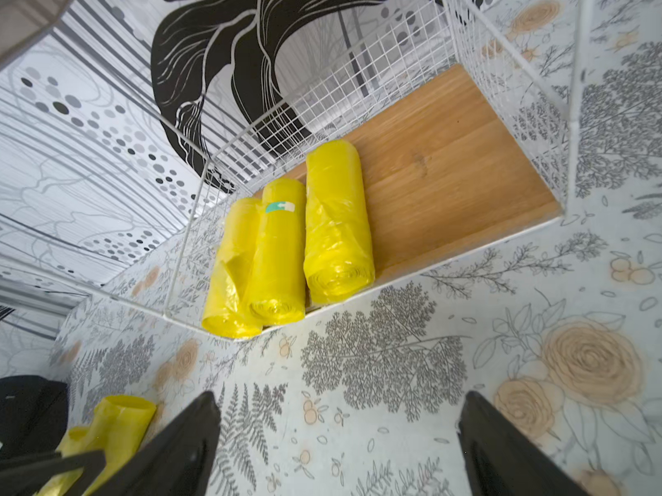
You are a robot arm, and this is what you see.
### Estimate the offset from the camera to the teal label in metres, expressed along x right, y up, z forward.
(-0.055, 0.038, 0.264)

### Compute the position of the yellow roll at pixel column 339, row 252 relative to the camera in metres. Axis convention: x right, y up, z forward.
(0.000, -0.003, 0.196)

